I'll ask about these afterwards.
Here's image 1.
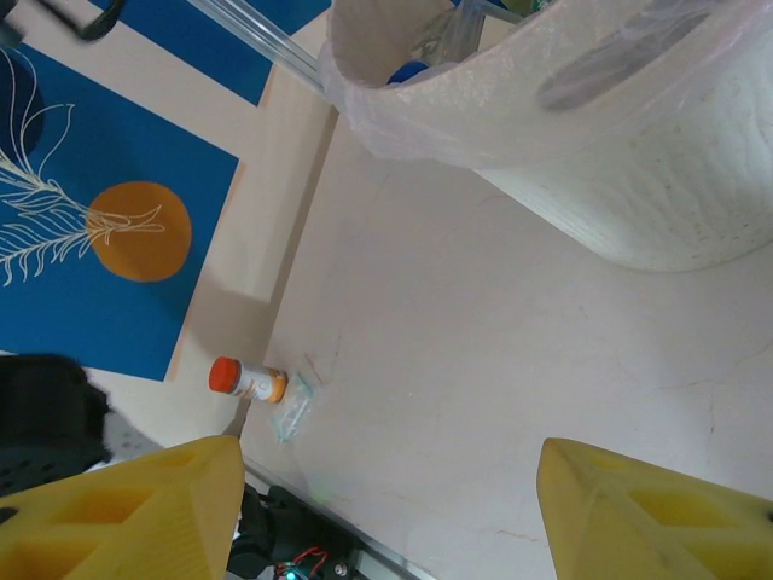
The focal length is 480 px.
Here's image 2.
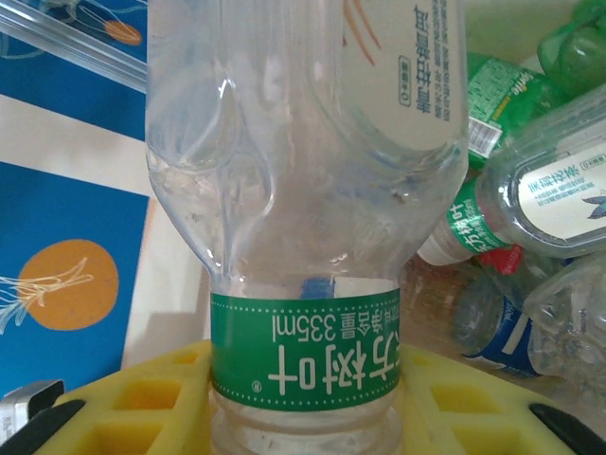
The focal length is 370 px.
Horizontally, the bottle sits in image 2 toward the right.
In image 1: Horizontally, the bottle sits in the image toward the left.
